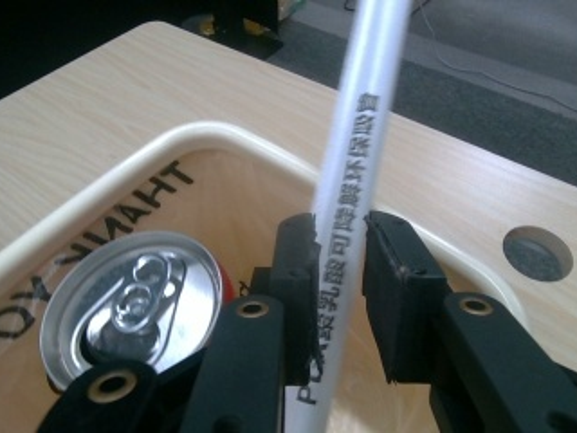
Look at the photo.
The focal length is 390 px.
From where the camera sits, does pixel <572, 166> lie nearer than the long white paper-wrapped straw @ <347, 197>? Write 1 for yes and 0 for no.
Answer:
0
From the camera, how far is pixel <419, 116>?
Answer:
In camera coordinates, pixel <419, 116> has a depth of 134.8 cm.
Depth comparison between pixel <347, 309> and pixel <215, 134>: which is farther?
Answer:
Looking at pixel <347, 309> and pixel <215, 134>, the one further back is pixel <215, 134>.
